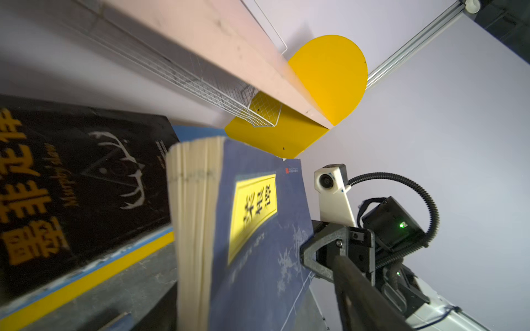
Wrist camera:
Operator: Report fingertip-to-book near (240, 209) range.
Robot: 0.033 m
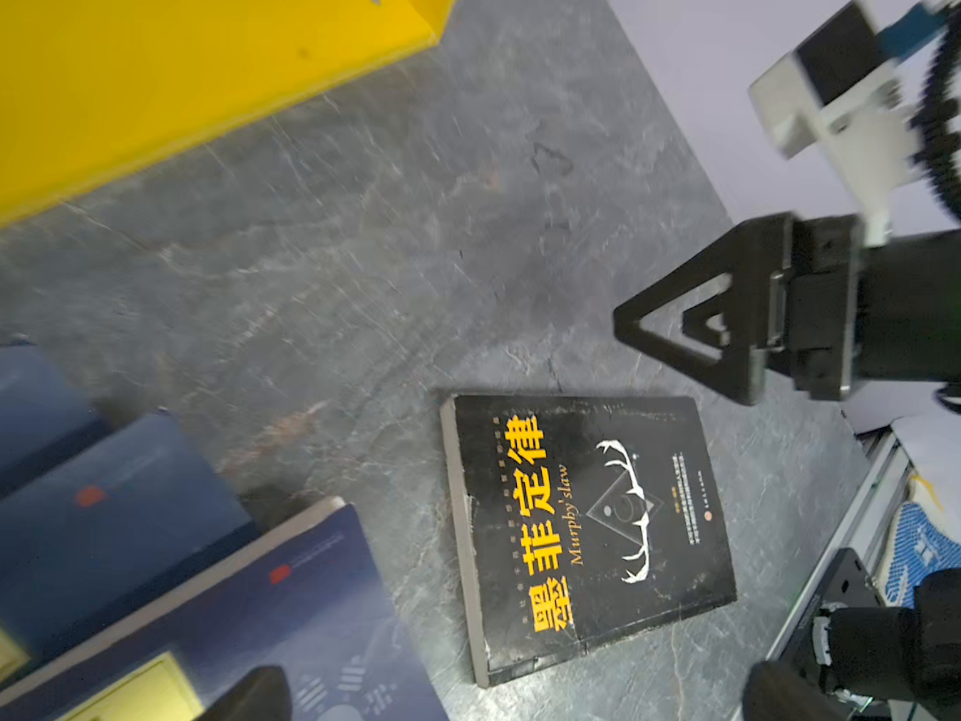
Operator: Report fingertip-to-black book near (592, 532) range.
Robot: 0.216 m
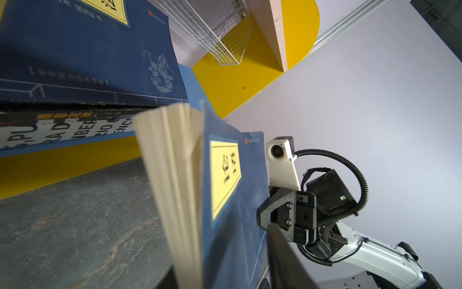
Operator: Report fingertip-to-top book near (84, 51) range.
Robot: 0.196 m
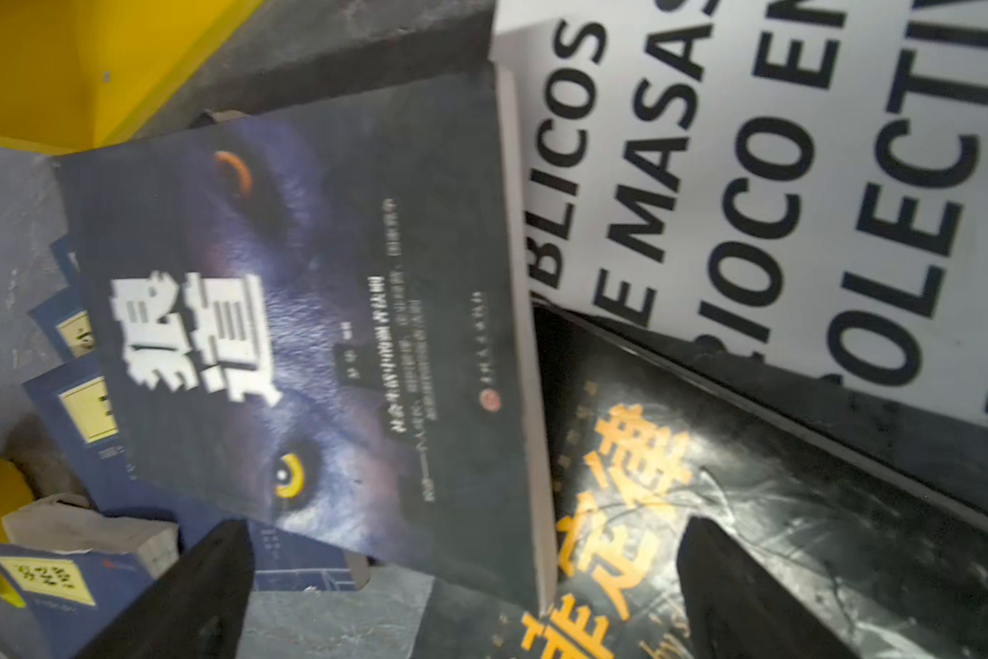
Operator: Report fingertip-to-black book near (296, 246) range.
Robot: 0.103 m
